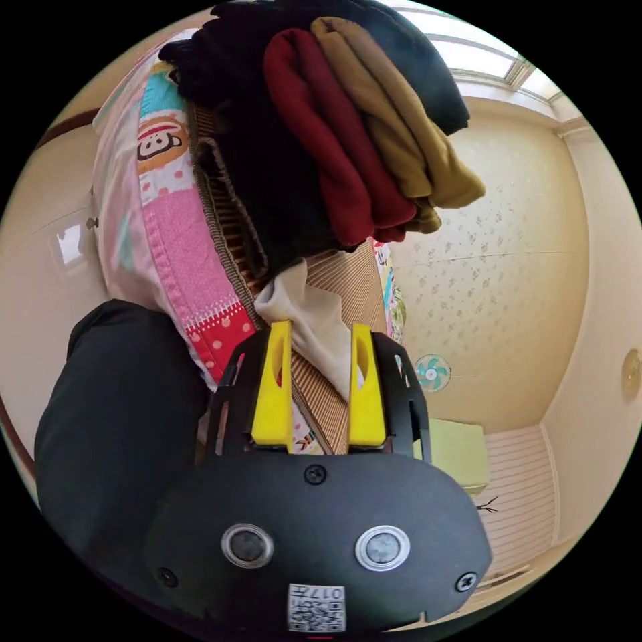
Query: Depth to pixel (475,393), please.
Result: around 1.65m
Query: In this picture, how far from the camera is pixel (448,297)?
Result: around 1.45m
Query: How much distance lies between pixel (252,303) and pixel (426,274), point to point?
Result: around 1.63m
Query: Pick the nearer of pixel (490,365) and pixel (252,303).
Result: pixel (252,303)
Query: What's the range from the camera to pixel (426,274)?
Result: around 1.45m
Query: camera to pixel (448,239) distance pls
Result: around 1.26m
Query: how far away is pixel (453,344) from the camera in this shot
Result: around 1.58m
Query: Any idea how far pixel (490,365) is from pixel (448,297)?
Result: around 0.90m
